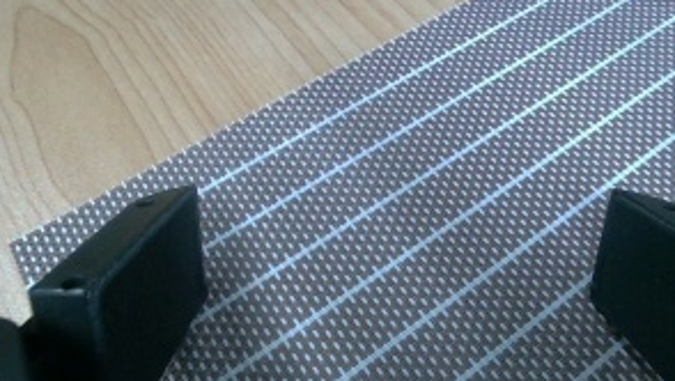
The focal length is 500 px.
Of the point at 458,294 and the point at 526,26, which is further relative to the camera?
the point at 526,26

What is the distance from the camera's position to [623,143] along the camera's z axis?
4.54 inches

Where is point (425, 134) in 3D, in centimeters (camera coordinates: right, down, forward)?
(2.1, -1.3, 11.8)

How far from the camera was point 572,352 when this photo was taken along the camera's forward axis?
0.093 m

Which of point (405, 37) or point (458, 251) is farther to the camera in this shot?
point (405, 37)

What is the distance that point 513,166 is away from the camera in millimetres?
113

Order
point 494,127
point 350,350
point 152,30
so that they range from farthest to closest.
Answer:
point 152,30
point 494,127
point 350,350

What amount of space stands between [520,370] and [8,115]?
13.5 cm

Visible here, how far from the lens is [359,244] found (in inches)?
4.15

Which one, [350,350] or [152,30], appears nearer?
[350,350]

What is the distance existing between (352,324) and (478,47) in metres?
0.080

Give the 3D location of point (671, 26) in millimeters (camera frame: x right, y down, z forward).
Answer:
(91, -44, 133)

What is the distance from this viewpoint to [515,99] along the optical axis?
122 mm

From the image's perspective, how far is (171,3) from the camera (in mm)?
147

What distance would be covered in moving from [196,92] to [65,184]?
0.038 metres

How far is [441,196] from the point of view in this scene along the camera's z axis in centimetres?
11.0

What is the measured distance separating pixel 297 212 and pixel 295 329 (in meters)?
0.026

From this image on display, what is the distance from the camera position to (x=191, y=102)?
12.9 cm

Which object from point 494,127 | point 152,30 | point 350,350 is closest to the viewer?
point 350,350

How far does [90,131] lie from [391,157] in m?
0.075

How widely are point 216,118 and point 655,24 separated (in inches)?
4.72

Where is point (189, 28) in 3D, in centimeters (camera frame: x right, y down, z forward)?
(-4.2, -4.6, 14.2)

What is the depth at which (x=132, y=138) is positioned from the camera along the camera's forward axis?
12.4 cm
